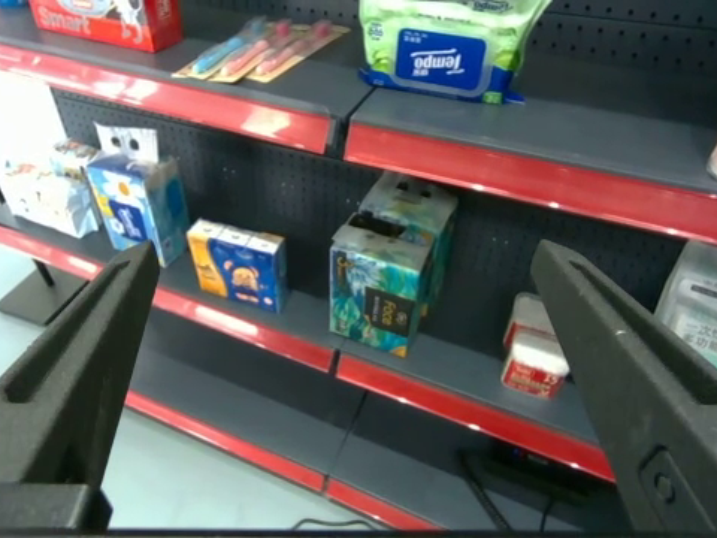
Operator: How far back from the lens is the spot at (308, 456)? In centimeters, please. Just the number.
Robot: 103.1
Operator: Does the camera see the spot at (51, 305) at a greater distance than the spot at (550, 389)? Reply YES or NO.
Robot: YES
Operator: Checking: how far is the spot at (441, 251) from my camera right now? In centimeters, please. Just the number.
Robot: 78.0
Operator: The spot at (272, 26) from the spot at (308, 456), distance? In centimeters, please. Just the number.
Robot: 82.3
